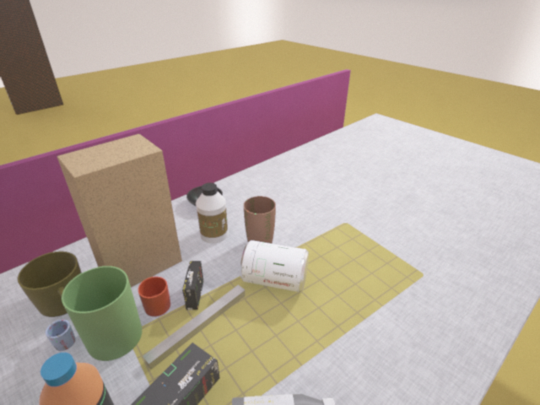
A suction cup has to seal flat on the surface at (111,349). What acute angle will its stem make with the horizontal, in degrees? 2°.
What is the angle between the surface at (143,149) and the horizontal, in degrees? 0°.
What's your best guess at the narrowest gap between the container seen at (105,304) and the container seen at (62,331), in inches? 0.6 in.
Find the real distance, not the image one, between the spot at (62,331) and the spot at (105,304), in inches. 2.8 in.
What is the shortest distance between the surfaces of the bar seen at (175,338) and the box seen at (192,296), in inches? 0.7 in.
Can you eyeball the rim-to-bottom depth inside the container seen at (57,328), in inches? 1.2 in.
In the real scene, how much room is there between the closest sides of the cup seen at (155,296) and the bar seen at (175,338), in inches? 2.1 in.
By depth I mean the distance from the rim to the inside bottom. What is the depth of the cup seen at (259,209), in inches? 3.8 in.
